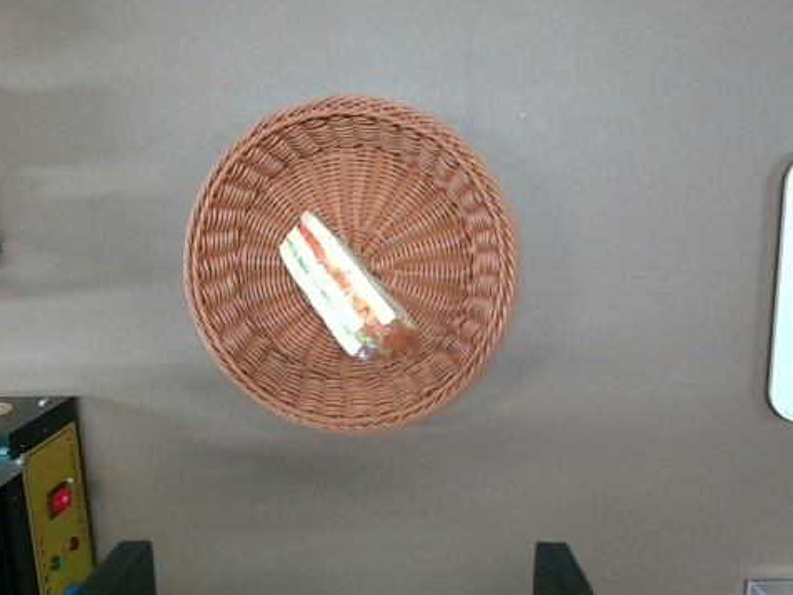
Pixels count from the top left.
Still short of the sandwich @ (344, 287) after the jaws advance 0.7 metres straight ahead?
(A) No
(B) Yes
A
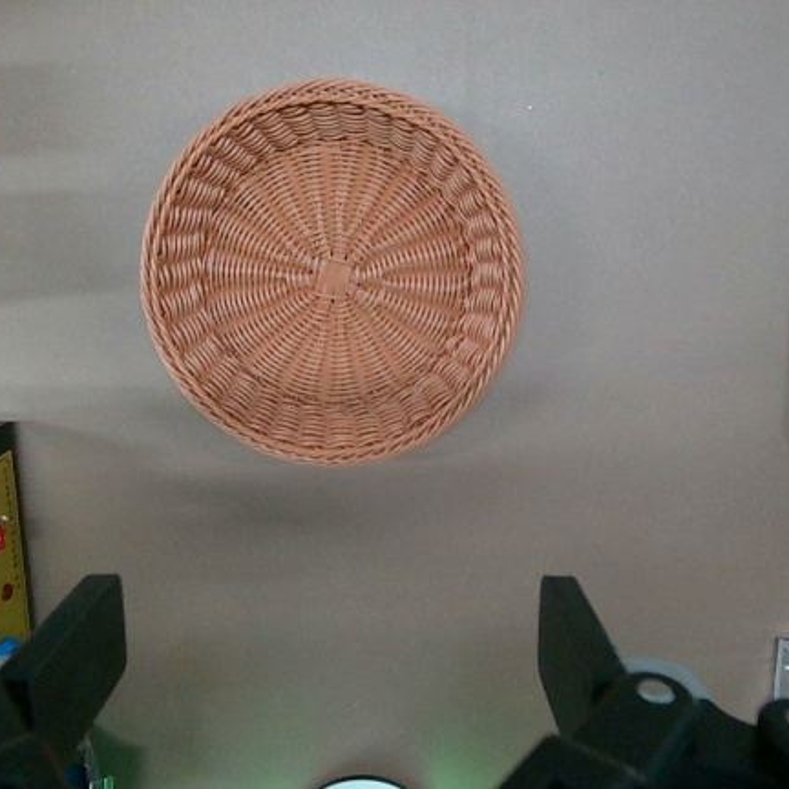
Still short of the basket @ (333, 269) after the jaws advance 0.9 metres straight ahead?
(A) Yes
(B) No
B
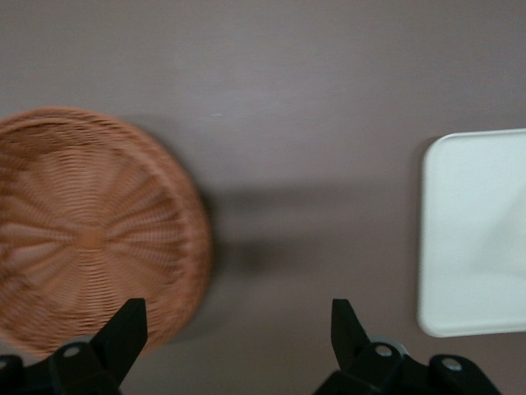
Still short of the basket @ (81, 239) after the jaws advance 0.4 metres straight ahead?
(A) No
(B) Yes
A
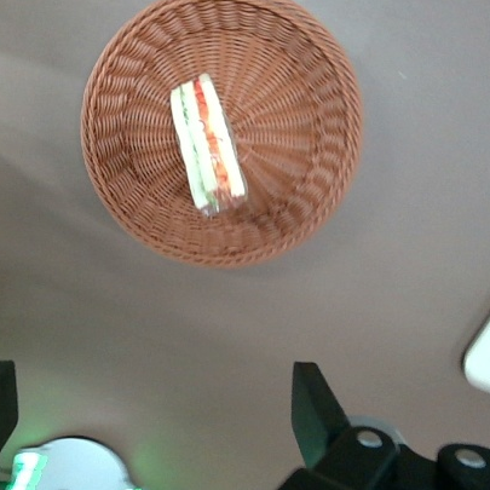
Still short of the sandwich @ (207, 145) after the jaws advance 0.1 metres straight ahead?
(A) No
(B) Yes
B
